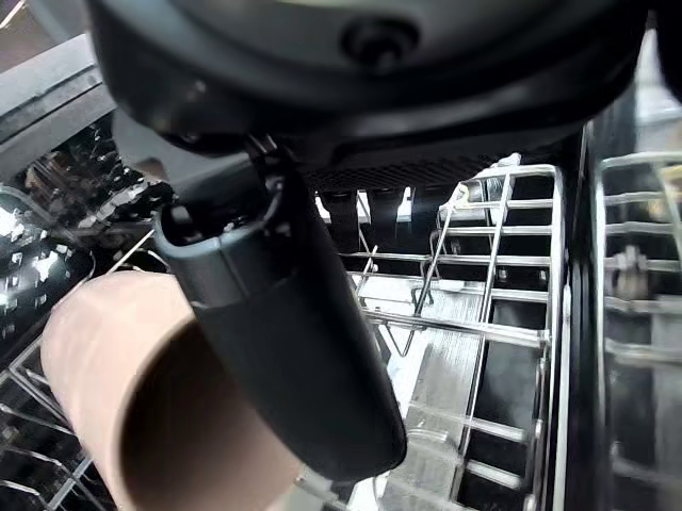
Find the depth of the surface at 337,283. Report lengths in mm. 78 millimetres
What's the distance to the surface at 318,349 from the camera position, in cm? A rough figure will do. 8 centimetres
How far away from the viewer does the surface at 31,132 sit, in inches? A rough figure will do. 7 inches
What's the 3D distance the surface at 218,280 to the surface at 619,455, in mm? 181 millimetres
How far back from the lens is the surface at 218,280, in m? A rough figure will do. 0.06 metres
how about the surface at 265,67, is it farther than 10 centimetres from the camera no
